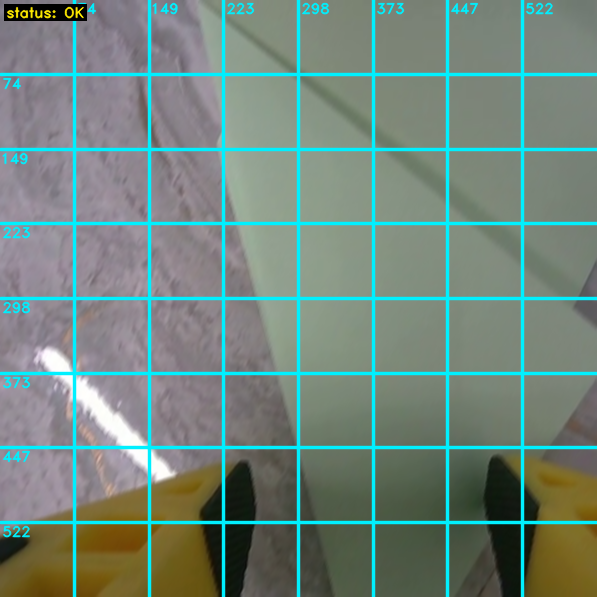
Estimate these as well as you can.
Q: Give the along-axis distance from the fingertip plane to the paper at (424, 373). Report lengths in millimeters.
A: Along where the gripper points, the separation between its tips and the paper at (424, 373) is 25 mm.
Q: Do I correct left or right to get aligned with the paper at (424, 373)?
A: Compared with the jaws, the paper at (424, 373) is off to the right.
